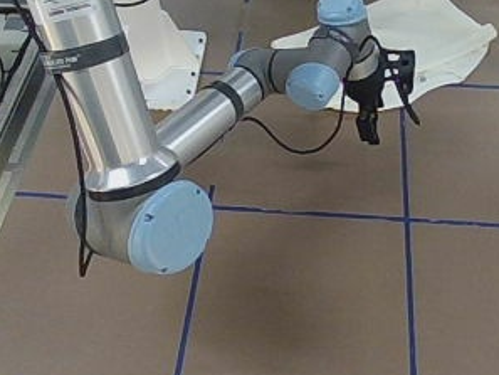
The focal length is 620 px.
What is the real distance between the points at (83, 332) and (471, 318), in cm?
68.8
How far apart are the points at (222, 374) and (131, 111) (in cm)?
52.3
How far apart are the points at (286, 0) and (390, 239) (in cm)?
78.7
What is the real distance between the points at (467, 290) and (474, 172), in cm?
29.0
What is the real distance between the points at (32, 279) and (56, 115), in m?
0.429
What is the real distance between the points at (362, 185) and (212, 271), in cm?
35.8
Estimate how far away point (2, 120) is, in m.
2.391
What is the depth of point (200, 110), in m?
0.952
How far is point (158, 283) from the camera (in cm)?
115.2
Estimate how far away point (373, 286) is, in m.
1.147
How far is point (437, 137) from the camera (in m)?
1.366
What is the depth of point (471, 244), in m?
1.201
